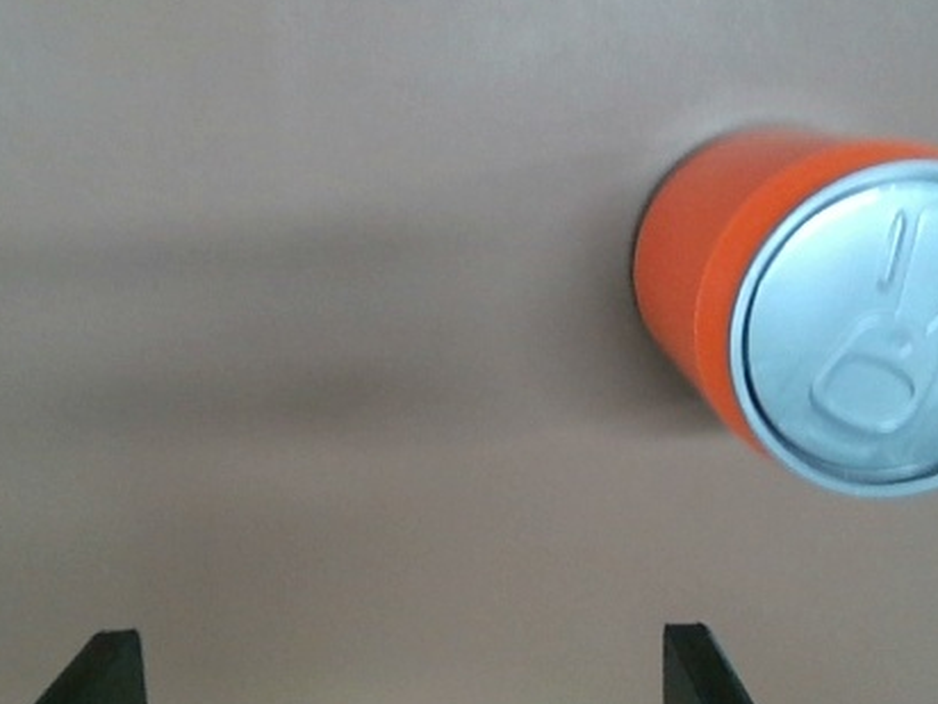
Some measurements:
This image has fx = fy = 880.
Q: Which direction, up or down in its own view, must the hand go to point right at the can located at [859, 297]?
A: up
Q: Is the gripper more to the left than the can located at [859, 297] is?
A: Yes.
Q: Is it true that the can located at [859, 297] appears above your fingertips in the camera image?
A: Yes.
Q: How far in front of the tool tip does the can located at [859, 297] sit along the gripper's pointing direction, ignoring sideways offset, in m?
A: 0.256
